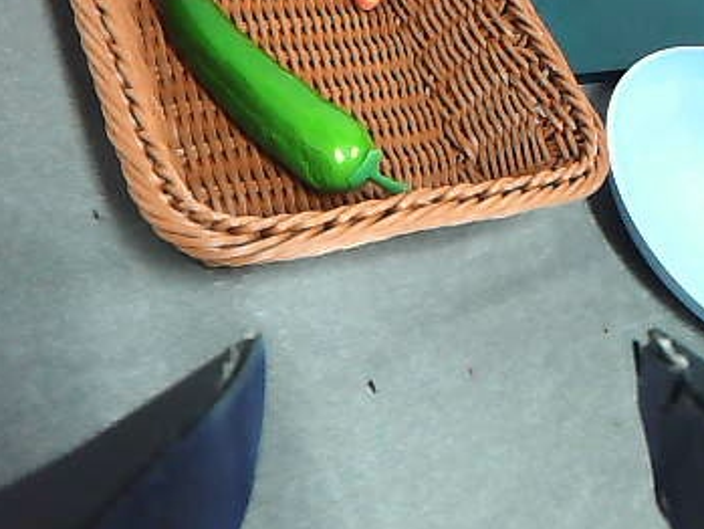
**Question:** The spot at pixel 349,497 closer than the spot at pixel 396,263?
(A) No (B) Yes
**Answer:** B

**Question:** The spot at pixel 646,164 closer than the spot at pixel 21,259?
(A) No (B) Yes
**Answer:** A

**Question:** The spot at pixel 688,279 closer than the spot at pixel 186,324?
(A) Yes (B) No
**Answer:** B

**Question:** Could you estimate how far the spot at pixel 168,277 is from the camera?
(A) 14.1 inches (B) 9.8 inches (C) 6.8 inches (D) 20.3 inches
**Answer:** A

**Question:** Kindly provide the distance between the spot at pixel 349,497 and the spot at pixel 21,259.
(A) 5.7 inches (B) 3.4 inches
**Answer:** A

